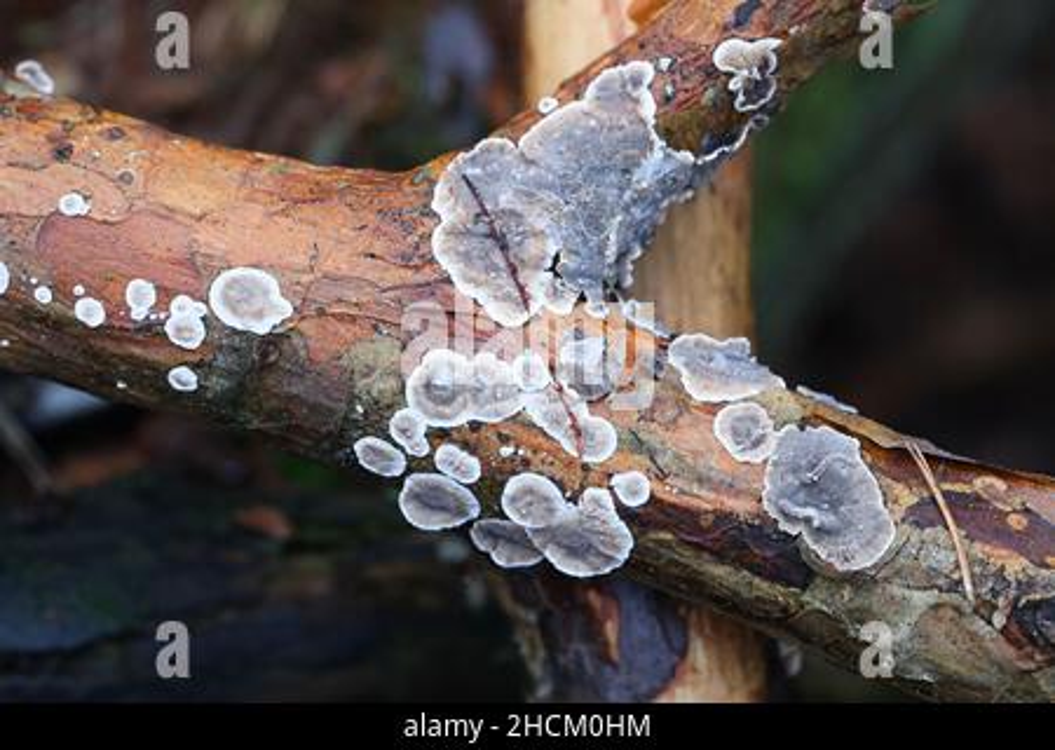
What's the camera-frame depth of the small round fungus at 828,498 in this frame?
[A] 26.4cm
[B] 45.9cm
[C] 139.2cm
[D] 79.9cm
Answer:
B
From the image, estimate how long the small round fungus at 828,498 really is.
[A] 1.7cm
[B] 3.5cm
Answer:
B
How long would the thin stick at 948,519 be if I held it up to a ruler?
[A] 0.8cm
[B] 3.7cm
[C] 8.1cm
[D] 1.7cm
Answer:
B
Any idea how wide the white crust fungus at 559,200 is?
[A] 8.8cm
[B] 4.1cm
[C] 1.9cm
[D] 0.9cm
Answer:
B
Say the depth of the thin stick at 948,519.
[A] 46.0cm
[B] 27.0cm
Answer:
A
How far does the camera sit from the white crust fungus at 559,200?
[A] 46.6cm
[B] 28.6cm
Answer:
A
